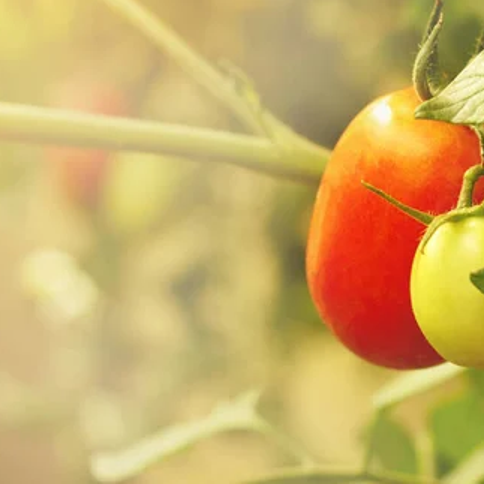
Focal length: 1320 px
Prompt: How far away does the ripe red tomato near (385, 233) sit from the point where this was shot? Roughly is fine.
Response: Around 33 centimeters.

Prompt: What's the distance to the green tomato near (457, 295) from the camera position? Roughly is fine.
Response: Around 28 centimeters.

